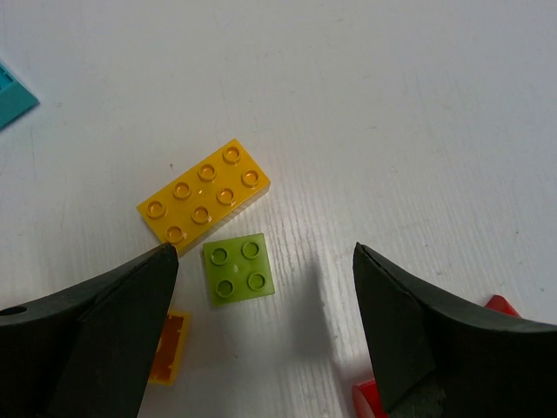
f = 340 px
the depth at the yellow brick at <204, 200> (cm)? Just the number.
17.4

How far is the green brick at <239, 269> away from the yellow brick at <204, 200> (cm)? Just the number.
3.9

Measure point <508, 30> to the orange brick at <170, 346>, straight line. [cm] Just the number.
30.3

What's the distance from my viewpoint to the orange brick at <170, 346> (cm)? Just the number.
15.6

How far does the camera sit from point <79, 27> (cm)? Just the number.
20.6

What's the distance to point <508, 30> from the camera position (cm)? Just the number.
24.3

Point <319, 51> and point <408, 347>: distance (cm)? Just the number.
19.5

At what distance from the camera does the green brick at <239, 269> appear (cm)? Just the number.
16.9

